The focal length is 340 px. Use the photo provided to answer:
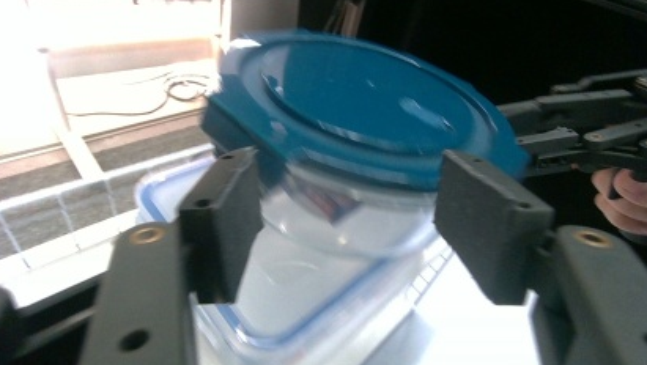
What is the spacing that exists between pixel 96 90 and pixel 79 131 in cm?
35.9

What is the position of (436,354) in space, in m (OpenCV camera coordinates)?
(0.145, 0.221, 0.435)

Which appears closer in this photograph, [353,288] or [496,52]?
[353,288]

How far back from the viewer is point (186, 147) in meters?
1.610

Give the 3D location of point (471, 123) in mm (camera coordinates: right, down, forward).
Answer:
(92, -37, 212)

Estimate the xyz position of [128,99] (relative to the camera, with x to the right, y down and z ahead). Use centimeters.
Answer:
(-101.6, -43.1, 176.5)

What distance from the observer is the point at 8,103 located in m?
1.402

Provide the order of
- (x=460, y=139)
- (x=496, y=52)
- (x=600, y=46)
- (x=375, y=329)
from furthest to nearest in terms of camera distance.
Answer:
(x=496, y=52)
(x=600, y=46)
(x=375, y=329)
(x=460, y=139)

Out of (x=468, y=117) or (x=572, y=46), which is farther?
(x=572, y=46)

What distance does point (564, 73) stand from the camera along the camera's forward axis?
986 mm

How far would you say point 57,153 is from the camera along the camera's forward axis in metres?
1.403

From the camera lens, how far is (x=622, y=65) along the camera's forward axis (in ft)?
2.935

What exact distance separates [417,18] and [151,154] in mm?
1253

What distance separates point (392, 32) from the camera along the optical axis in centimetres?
135.7

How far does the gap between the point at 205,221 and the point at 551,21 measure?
1.221 metres

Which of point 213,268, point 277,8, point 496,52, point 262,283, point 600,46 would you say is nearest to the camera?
point 213,268

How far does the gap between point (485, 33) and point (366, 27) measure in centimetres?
48.4

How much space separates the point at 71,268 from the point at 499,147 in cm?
48.7

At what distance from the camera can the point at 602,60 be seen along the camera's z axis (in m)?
0.919

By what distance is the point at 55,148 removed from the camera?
141.9cm

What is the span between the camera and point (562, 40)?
964 mm

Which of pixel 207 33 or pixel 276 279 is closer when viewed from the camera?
pixel 276 279

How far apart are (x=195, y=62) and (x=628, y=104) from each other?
2161 millimetres
